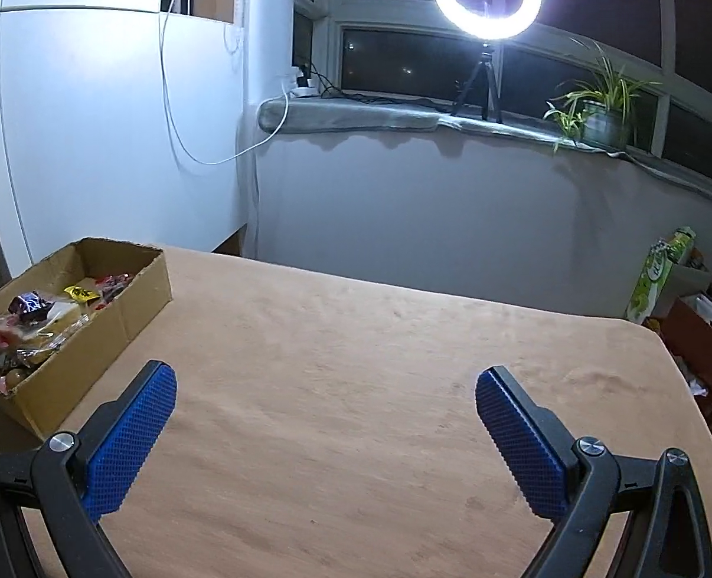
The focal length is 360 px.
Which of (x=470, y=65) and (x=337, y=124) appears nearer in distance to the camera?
(x=337, y=124)

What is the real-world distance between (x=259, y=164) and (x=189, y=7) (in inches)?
17.96

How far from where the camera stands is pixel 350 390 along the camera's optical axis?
1.044 feet

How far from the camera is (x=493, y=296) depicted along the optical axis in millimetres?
892

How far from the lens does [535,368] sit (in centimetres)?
35.1

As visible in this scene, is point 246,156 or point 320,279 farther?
point 246,156

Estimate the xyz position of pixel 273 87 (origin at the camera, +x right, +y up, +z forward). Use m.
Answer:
(-0.221, 0.557, 0.880)

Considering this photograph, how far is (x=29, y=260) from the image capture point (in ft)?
1.026

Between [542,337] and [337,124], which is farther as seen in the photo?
[337,124]

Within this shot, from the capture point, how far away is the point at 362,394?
1.030ft

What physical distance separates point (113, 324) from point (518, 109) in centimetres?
156.3

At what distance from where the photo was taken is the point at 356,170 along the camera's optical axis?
31.93 inches

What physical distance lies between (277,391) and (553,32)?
1632 mm

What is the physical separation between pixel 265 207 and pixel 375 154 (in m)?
0.318

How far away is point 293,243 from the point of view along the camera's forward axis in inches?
36.99

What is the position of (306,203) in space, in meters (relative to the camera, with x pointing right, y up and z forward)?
(-0.121, 0.211, 0.874)

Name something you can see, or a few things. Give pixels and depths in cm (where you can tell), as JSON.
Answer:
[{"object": "green carton", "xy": [661, 273]}, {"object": "table", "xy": [381, 392], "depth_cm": 31.9}, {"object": "yellow packet", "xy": [81, 293], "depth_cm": 35.8}]

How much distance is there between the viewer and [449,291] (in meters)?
0.908
